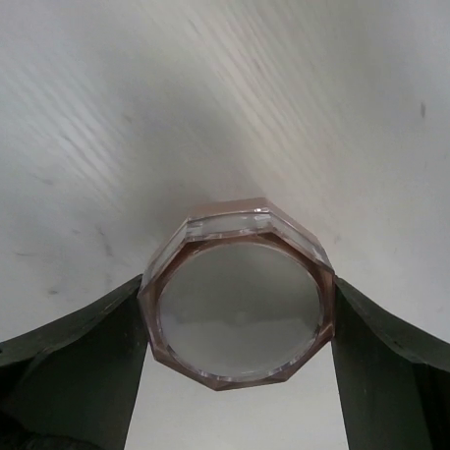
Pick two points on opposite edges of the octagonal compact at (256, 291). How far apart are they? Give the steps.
Physical span ≈ 6.3 cm
Opposite edges: (141, 307), (333, 281)
Span in the image = sqrt((333 - 141)^2 + (307 - 281)^2) = 194 px
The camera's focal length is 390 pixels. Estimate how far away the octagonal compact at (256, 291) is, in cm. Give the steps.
Distance = focal length * physical span / span in the image = 390 * 6.3 / 194 = 12.7 cm
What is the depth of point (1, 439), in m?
0.06
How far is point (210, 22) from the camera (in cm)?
15.4
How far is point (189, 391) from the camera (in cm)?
22.5
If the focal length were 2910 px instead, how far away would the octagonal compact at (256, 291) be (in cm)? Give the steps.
Distance = focal length * physical span / span in the image = 2910 * 6.3 / 194 = 94.5 cm
